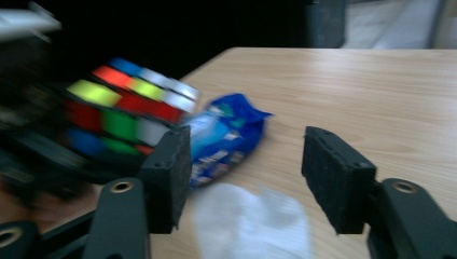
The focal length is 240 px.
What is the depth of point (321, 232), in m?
0.199
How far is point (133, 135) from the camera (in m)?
0.130
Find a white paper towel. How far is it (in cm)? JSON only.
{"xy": [251, 226], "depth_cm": 20.4}
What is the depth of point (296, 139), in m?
0.297
